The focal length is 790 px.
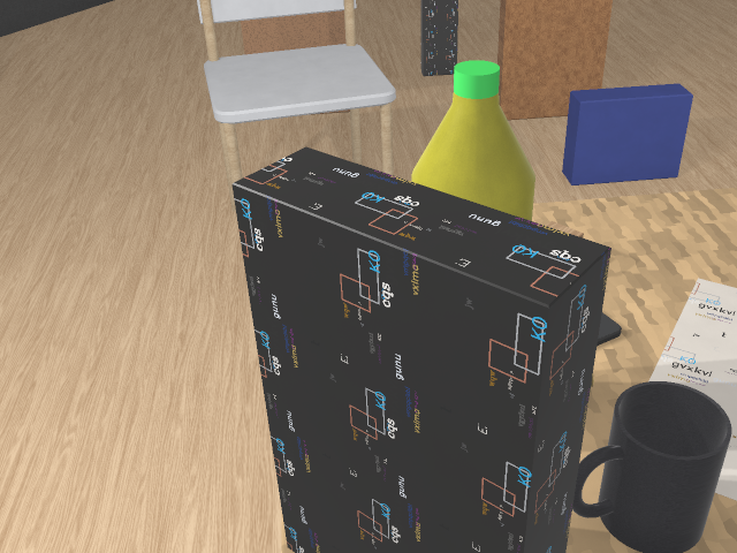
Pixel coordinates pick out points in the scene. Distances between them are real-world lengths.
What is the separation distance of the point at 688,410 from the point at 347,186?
1.075 ft

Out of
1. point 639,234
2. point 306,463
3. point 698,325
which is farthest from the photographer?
point 639,234

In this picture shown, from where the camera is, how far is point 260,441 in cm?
158.8

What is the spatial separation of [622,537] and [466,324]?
0.311m

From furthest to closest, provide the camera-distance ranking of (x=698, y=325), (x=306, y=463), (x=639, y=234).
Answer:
(x=639, y=234) → (x=698, y=325) → (x=306, y=463)

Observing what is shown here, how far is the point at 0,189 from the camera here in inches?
101.63

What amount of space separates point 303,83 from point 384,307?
1671mm

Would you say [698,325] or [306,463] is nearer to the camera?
[306,463]

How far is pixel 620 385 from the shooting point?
71.5cm

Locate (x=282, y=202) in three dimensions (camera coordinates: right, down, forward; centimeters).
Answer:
(-4.3, -3.7, 39.9)

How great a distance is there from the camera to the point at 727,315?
794 millimetres

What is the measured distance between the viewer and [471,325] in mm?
350

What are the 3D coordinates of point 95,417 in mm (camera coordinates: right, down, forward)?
(-571, 295, 1668)

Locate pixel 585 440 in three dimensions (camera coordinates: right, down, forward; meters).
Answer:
(0.182, 0.138, 0.660)

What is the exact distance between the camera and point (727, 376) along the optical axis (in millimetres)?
718

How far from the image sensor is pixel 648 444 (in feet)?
1.981

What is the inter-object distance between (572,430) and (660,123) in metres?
2.169

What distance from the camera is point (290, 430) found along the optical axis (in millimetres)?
500

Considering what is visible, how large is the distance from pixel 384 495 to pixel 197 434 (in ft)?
3.995

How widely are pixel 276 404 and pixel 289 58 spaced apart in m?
1.780

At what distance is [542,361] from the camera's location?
33.1 cm

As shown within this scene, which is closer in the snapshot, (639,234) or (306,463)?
(306,463)
